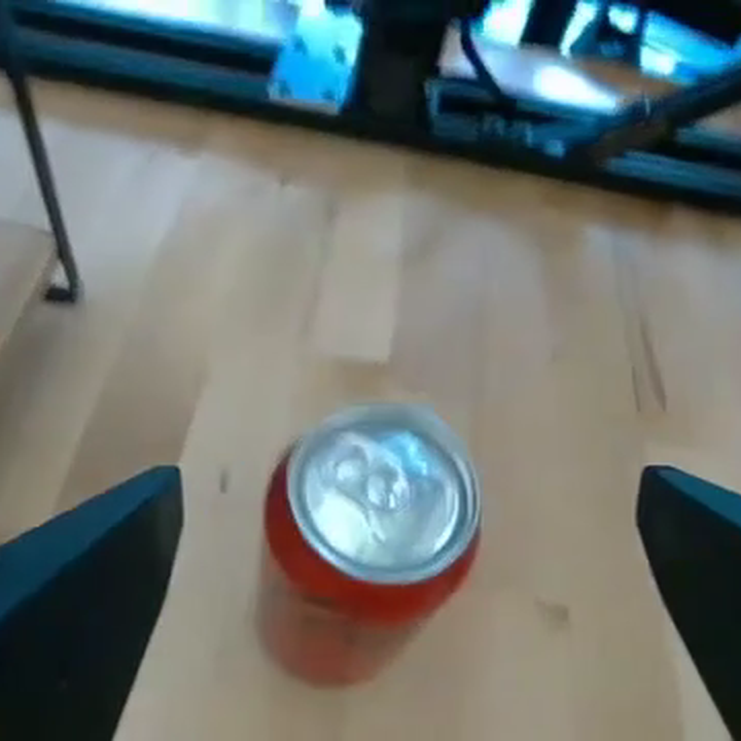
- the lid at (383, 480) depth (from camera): 0.189 m
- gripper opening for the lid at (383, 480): 0.054 m
